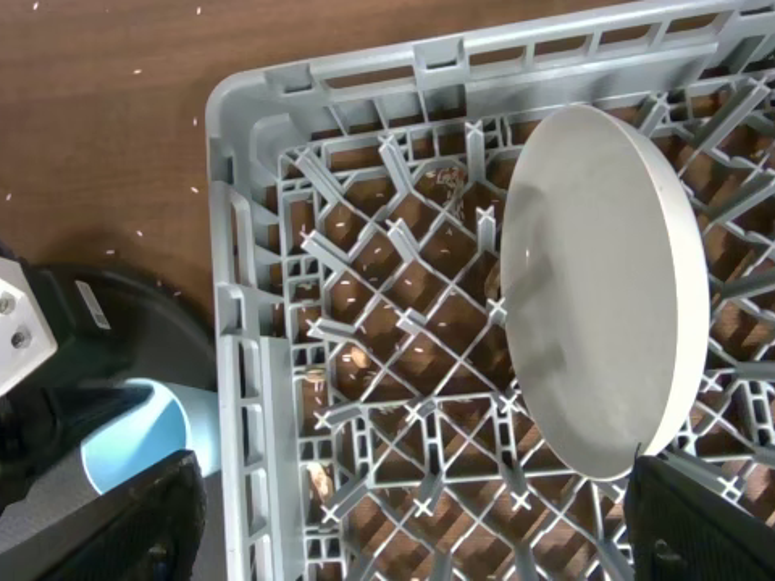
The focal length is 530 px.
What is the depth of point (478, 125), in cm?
30.8
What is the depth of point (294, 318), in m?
0.397
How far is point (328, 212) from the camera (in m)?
0.401
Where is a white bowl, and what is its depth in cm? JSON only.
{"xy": [603, 260], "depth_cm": 26.8}
